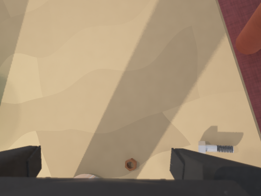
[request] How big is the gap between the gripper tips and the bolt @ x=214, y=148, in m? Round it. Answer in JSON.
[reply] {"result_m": 0.10}
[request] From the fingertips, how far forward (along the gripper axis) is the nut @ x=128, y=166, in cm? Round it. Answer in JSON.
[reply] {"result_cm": 8}
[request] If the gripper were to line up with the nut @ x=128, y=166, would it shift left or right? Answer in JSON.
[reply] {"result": "right"}
